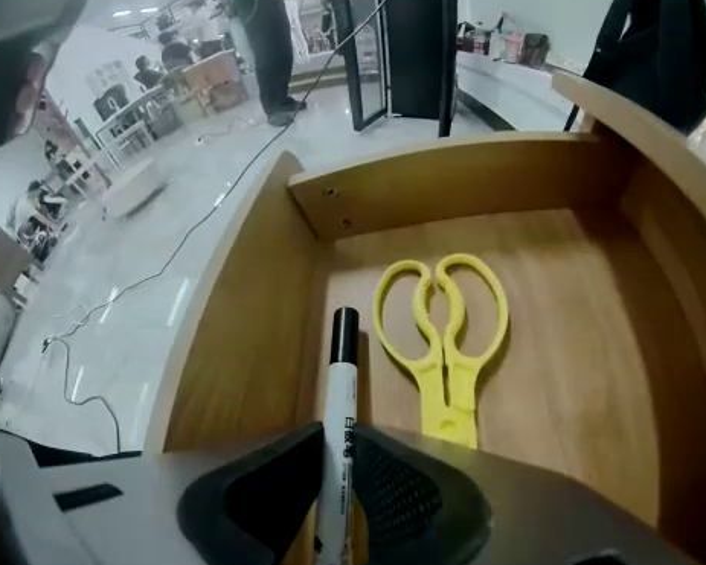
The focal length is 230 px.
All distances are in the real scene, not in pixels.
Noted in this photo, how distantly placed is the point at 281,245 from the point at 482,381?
0.153 metres

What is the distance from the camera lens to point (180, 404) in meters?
0.067

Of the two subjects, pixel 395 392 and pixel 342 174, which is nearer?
pixel 395 392

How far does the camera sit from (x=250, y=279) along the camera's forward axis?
0.123 meters

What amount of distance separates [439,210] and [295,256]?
0.124 meters

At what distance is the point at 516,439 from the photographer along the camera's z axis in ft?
0.290

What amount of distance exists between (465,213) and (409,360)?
0.445ft

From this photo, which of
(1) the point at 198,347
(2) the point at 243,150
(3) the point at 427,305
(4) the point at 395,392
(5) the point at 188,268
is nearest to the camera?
(1) the point at 198,347

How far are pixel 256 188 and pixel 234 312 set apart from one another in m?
0.093

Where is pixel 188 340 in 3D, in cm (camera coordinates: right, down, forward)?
(-6.9, 2.3, 8.2)

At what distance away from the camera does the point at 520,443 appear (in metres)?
0.086

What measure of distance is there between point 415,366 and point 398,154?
14.0cm

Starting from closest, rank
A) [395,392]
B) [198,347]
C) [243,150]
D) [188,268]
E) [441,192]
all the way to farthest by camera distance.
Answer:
[198,347], [395,392], [441,192], [188,268], [243,150]

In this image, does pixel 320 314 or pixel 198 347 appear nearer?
pixel 198 347

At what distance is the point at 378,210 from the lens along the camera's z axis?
7.50 inches

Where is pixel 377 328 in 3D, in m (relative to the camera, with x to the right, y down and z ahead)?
(0.015, 0.029, 0.142)

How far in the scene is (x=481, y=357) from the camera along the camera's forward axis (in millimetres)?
111

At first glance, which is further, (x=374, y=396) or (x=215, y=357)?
(x=374, y=396)

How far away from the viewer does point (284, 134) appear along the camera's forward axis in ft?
4.529

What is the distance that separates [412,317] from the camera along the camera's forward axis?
147 mm

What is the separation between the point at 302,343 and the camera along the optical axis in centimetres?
15.4

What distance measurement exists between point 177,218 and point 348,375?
1247 mm

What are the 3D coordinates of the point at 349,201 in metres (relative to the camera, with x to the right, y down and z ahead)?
(-0.002, -0.066, 0.185)
